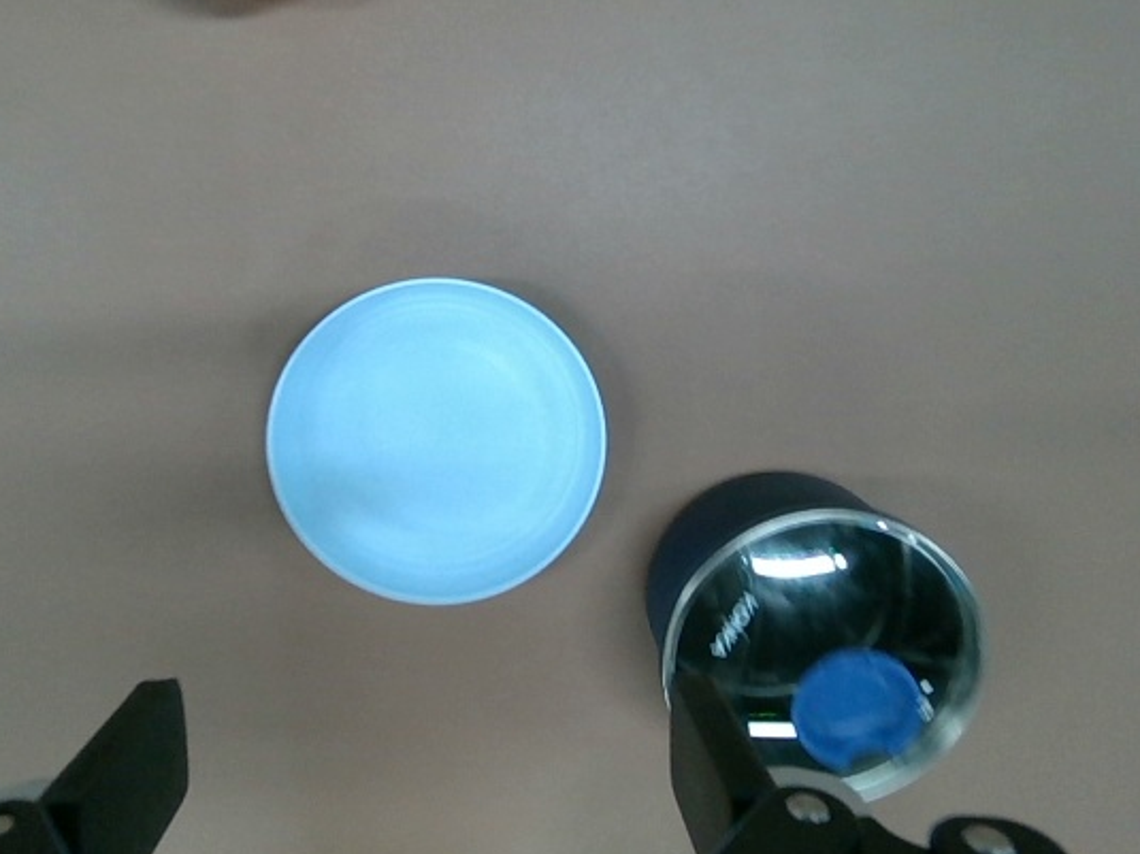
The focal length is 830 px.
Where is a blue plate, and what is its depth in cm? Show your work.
Location: (437, 418)
Edge pixels: (267, 441), (604, 441)
Apparent span = 604 - 267 = 337 px
Actual span ~ 19.9 cm
Distance from the camera = focal length * actual span / apparent span = 830 * 19.9 / 337 = 49.0 cm
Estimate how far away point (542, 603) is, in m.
0.528
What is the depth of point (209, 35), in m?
0.469
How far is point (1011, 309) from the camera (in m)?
0.485
